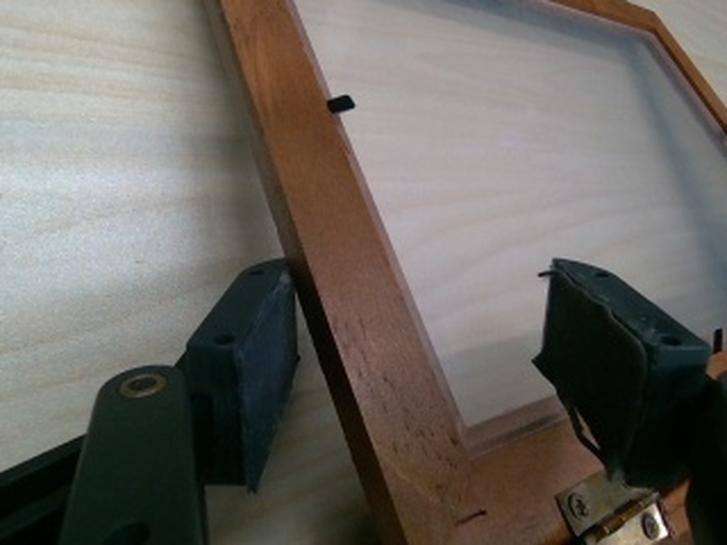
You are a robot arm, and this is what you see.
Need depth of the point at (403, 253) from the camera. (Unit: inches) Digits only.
5.8
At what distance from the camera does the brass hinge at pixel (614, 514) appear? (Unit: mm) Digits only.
90
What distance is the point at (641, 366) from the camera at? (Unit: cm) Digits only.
6.8
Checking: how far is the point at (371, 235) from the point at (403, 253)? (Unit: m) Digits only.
0.052
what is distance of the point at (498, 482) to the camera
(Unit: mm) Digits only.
83
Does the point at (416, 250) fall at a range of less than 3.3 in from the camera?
No.
